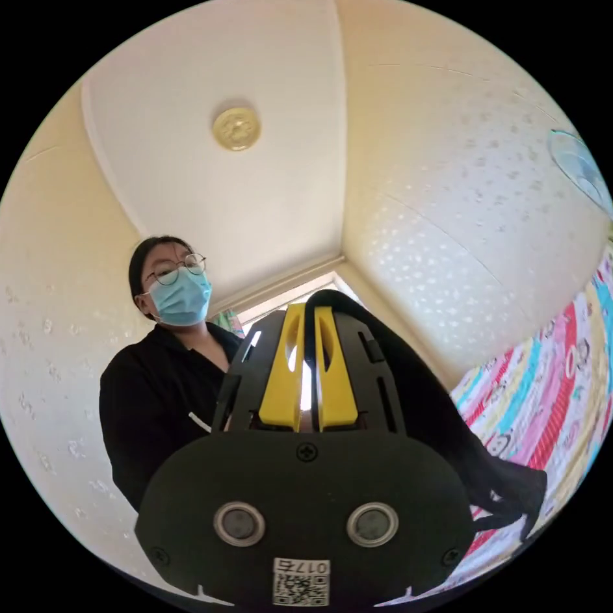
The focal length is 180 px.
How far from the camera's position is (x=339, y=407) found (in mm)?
61

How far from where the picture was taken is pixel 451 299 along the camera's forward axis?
124.7cm

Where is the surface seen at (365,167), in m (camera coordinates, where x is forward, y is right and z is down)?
(1.428, 0.568, -1.363)

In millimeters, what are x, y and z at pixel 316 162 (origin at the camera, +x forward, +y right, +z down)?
(1529, 104, -1469)

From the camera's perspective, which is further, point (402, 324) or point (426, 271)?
point (402, 324)

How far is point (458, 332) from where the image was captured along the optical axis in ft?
4.188

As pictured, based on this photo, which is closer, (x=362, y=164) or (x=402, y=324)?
(x=362, y=164)

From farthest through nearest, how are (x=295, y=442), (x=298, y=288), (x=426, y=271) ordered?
(x=298, y=288) > (x=426, y=271) > (x=295, y=442)

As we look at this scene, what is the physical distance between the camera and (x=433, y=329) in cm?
159.2

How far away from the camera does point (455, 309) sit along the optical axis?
1240 millimetres

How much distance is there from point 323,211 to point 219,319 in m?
2.085

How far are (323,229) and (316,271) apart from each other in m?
0.650

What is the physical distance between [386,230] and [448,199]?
2.504 feet

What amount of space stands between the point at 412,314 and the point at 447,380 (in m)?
0.852

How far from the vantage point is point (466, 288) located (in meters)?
1.066

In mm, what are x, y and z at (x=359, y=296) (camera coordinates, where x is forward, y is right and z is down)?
(2326, 699, -131)

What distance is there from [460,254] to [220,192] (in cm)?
211.4

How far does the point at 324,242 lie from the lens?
250.1 cm

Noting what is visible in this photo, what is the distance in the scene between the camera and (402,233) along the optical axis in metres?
1.472

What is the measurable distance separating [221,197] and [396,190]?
161.1cm

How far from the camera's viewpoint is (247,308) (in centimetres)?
268.2

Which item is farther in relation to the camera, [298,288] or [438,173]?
[298,288]

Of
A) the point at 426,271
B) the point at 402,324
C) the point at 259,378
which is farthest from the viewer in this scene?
the point at 402,324
